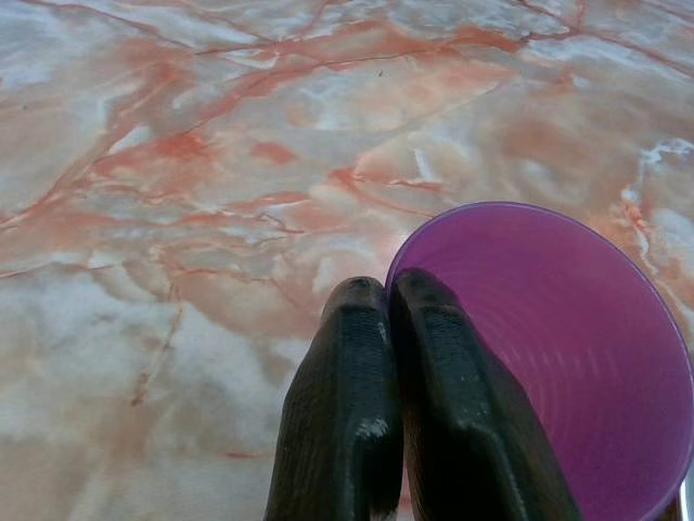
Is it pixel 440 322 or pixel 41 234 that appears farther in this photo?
pixel 41 234

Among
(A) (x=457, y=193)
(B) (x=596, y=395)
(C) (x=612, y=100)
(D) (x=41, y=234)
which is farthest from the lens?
(C) (x=612, y=100)

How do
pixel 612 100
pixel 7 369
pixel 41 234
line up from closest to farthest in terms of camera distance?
pixel 7 369 < pixel 41 234 < pixel 612 100

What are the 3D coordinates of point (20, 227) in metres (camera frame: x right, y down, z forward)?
(-0.156, -0.017, 0.205)

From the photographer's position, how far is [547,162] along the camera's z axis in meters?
0.281

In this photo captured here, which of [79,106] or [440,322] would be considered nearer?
[440,322]

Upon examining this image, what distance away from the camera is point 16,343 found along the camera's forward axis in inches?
6.67

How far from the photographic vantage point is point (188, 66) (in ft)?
1.013

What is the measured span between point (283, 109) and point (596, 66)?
0.286m

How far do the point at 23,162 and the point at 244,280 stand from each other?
0.147m

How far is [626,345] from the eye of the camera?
11.4 cm

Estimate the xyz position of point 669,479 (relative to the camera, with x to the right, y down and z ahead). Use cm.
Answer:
(6.4, 4.3, 8.7)

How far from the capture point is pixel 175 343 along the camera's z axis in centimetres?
17.6

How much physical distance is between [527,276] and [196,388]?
125 mm

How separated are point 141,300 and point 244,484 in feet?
0.292

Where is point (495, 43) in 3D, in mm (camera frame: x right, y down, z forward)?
(129, -195, 386)

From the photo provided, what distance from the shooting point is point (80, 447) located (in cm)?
14.9

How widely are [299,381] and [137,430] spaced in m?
0.118

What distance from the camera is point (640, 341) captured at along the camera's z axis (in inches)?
4.36

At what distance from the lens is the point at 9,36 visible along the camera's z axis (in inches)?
12.26

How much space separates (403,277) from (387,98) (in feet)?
0.806

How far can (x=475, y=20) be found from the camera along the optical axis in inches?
16.37

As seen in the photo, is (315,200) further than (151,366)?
Yes
